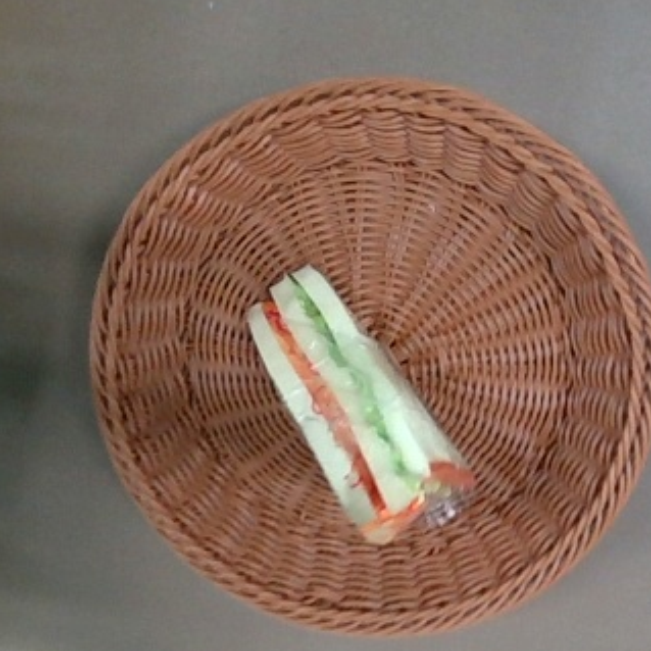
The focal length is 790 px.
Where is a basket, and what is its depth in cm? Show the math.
Pixel: (558, 296)
Opposite edges: (377, 80), (377, 635)
Size in the image = 635 - 80 = 555 px
True size: about 29.0 cm
Distance = focal length * true size / size in the image = 790 * 29.0 / 555 = 41.3 cm
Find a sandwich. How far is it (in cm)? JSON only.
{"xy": [354, 429], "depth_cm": 35.9}
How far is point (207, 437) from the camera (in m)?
0.470
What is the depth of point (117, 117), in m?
0.432
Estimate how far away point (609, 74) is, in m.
0.396
